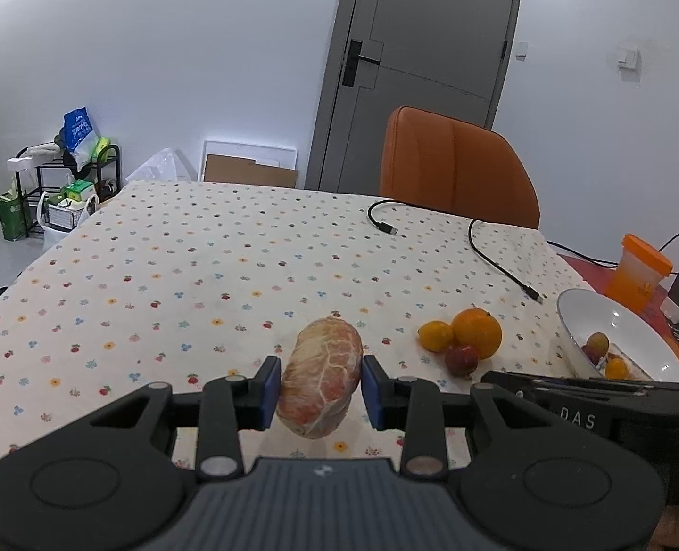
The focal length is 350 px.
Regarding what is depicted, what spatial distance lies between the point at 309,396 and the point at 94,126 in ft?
6.413

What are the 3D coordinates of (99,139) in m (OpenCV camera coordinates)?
(-1.185, -0.690, 1.350)

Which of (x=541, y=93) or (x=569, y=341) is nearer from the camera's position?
(x=569, y=341)

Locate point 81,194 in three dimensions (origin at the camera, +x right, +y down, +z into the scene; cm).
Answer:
(-113.9, -36.8, 122.3)

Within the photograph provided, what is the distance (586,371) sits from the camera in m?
0.228

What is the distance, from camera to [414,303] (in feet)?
1.023

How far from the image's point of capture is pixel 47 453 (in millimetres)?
46

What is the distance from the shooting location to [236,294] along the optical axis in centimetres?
27.3

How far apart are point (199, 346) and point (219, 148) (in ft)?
5.071

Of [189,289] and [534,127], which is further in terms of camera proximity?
[534,127]

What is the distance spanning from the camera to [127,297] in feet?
0.782

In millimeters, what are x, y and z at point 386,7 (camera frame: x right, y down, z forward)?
(235, -1238, 1261)

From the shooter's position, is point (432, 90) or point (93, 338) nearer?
point (93, 338)

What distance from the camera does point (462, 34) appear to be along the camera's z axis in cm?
134.3

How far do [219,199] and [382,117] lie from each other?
1.356 metres

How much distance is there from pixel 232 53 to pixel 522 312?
1.602 meters

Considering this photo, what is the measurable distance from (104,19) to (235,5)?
2.289ft

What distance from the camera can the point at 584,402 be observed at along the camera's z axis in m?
0.124

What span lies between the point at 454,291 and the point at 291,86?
1463 mm

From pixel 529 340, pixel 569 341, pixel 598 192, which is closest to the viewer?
pixel 569 341

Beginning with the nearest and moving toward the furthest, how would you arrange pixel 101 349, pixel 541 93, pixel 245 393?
pixel 245 393, pixel 101 349, pixel 541 93

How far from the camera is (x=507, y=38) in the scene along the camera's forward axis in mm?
1336

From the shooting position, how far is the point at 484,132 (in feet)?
2.391
